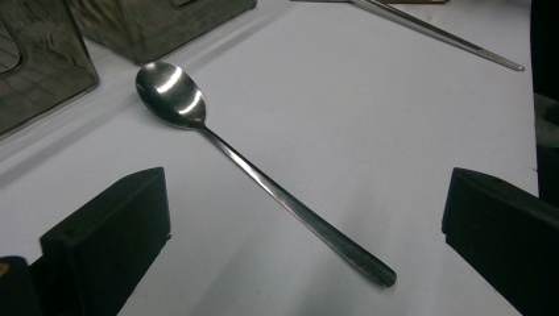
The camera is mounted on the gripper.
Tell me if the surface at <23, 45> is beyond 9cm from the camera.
yep
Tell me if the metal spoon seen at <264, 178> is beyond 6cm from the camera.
yep
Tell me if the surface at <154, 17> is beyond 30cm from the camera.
nope
